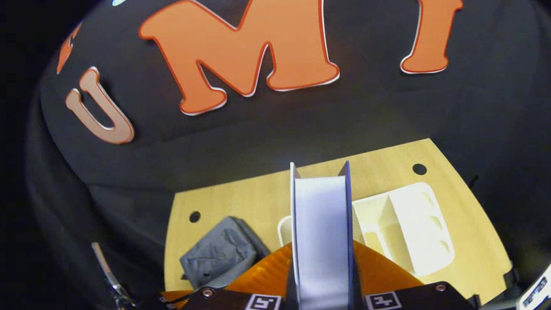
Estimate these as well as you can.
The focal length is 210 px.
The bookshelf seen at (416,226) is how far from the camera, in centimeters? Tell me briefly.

Approximately 31.4 centimetres.

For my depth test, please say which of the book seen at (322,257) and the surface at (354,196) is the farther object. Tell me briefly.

Probably the surface at (354,196).

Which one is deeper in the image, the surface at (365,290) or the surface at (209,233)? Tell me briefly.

The surface at (209,233), it's more distant.

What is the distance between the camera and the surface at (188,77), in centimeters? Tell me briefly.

I'd say 34.4 centimetres.

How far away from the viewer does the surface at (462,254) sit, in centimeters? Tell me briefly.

The depth is 30.6 centimetres.

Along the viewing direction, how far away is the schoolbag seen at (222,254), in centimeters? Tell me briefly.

Estimated at 47.9 centimetres.

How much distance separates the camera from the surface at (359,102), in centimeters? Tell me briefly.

Maybe 44.7 centimetres.

